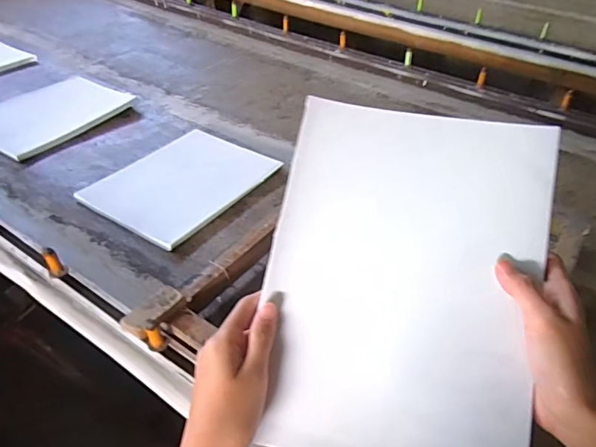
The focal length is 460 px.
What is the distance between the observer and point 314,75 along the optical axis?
3.803 feet

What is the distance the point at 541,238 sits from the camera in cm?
32.5

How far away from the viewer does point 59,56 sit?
4.029 ft

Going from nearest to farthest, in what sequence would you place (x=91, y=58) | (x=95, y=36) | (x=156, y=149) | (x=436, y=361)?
(x=436, y=361) → (x=156, y=149) → (x=91, y=58) → (x=95, y=36)

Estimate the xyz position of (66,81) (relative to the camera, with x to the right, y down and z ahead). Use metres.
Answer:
(-0.539, -0.333, 1.114)

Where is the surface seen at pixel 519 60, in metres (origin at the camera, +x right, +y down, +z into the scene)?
(0.632, -0.465, 1.270)

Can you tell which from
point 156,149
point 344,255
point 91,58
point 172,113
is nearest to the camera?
point 344,255

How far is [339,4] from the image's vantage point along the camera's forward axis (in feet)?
4.93

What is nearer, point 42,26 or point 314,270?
point 314,270

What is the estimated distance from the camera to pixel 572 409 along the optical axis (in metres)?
0.26

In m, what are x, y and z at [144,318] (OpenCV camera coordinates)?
(-0.168, 0.105, 0.512)

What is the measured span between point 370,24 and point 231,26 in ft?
1.47

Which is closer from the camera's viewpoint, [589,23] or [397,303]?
[397,303]

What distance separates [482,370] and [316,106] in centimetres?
24.1

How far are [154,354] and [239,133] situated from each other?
0.54m

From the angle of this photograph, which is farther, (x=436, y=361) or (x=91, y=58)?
(x=91, y=58)

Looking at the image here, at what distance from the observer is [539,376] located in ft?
0.92

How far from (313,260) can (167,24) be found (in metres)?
1.29

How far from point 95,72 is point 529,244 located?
112.2 cm

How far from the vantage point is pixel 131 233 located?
718mm

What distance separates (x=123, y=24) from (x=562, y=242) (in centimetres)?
134.6

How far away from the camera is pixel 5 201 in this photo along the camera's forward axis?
778 millimetres

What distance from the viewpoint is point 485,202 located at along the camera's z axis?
0.34 metres
